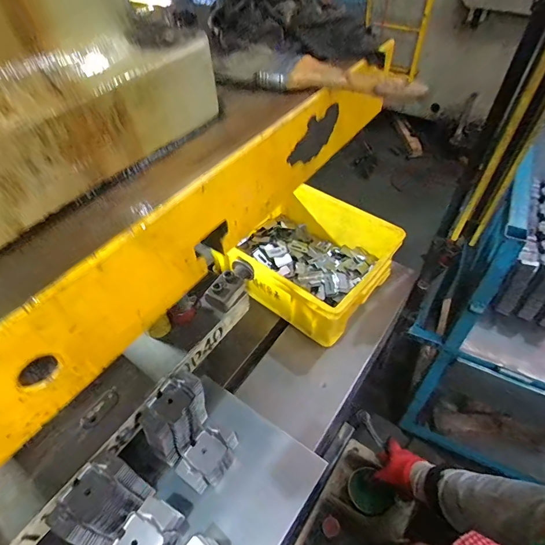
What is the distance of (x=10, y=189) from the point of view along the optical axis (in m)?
0.210

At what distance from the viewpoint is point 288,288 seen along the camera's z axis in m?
0.655

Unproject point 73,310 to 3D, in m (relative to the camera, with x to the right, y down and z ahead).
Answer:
(-0.118, 0.023, 0.217)

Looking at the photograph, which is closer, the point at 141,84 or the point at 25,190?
the point at 25,190

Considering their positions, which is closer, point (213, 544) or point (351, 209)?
point (213, 544)

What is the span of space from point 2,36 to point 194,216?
0.144m

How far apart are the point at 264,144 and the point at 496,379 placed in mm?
1002

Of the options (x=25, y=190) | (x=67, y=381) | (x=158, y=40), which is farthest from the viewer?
(x=158, y=40)

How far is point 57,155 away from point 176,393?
389mm

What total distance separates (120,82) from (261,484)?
58.4 centimetres

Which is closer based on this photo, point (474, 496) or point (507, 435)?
point (474, 496)

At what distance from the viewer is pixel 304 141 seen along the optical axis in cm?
36.6

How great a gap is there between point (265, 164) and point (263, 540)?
1.759 ft

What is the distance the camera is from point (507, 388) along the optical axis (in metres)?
1.014

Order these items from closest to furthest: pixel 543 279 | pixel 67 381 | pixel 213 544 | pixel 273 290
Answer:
pixel 67 381
pixel 213 544
pixel 273 290
pixel 543 279

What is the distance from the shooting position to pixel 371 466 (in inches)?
25.98

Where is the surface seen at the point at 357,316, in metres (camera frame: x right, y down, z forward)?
(0.182, 0.094, 0.782)

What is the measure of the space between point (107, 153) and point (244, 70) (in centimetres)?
17.2

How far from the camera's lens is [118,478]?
0.464 metres

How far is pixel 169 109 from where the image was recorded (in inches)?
10.78

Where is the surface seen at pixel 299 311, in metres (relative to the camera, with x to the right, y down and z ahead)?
(0.052, 0.076, 0.707)

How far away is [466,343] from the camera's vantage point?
3.350ft

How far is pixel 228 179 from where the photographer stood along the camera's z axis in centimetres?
28.9
